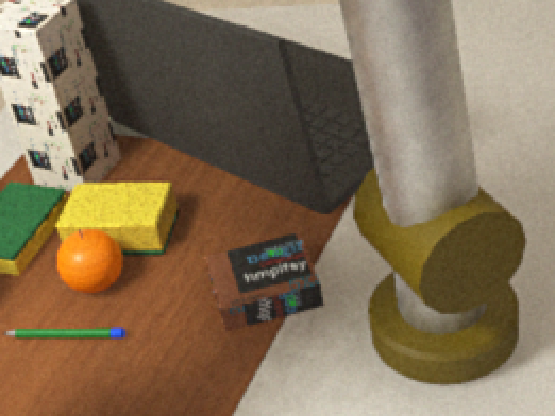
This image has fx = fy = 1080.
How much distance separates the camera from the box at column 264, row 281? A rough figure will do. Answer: 94 cm
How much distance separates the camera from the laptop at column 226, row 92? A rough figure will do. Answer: 100 cm
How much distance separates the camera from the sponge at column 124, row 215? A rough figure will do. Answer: 102 cm
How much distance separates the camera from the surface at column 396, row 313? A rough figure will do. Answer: 88 cm
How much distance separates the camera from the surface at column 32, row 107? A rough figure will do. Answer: 107 cm
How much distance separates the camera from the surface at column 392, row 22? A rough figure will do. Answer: 67 cm
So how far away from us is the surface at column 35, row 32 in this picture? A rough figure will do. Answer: 100 cm
